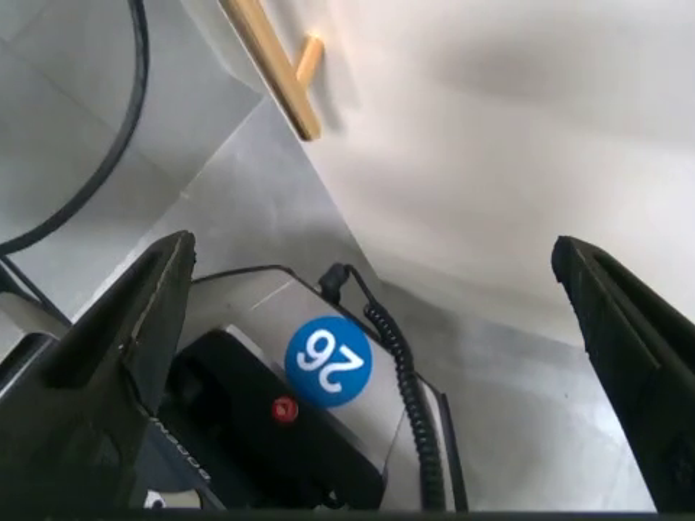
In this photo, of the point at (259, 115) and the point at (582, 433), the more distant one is the point at (259, 115).
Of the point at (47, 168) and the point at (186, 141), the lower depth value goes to the point at (47, 168).
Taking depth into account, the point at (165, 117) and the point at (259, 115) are 195 mm apart.
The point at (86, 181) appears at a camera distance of 748 mm.
